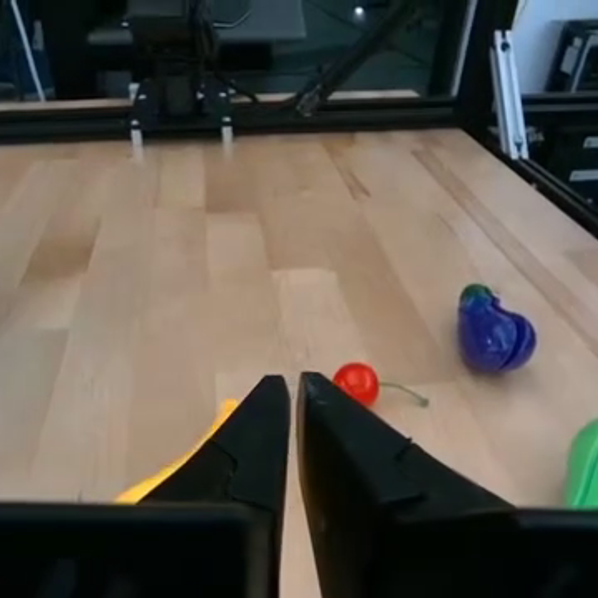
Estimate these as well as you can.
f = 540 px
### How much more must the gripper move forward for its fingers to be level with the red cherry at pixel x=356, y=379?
Approx. 16 centimetres.

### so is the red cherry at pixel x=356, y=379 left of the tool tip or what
no

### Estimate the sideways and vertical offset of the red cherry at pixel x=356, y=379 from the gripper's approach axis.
Right: 5 centimetres, down: 8 centimetres.

